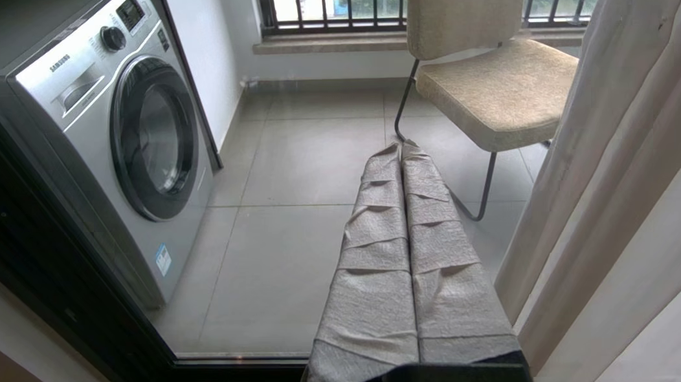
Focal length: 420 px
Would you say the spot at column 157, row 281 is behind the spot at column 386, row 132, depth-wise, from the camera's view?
nope
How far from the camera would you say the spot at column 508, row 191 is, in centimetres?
140cm
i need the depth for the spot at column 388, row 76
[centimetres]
180cm
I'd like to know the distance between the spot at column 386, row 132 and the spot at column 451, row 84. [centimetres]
40cm
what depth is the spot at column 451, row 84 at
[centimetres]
130cm
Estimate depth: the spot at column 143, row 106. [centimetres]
105cm
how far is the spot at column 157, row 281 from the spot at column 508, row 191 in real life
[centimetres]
111cm
